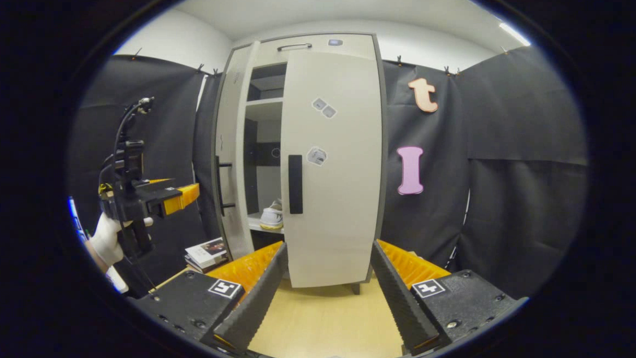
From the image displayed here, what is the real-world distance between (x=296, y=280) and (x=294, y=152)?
41.9 centimetres

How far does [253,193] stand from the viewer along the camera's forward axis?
0.75 metres

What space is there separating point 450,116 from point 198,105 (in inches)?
67.70

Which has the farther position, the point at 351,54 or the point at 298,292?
the point at 298,292

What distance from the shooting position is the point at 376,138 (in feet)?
1.37

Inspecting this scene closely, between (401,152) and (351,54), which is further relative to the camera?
(401,152)

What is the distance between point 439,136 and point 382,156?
2.489 ft

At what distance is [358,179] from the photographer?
43.0 centimetres

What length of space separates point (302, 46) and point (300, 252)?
716mm

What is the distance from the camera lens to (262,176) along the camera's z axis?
2.587ft

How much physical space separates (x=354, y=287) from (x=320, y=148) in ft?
2.04

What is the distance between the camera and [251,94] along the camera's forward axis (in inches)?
24.81

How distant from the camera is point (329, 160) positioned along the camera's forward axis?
0.41 meters

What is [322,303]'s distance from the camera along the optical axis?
501 millimetres

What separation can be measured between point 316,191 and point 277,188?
413mm

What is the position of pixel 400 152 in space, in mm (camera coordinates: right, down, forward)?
(487, -176, 946)

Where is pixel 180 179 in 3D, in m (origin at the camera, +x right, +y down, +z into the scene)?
(-0.874, 0.008, 0.851)

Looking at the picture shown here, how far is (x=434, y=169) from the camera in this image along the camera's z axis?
90.0 cm

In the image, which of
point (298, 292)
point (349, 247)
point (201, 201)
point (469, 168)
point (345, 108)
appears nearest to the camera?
point (345, 108)

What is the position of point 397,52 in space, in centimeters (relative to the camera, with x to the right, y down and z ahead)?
(55.8, -103.1, 83.8)

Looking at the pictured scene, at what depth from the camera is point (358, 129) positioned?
411mm

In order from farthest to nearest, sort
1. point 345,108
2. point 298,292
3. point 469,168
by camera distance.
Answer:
1. point 469,168
2. point 298,292
3. point 345,108

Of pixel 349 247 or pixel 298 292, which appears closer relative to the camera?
pixel 349 247
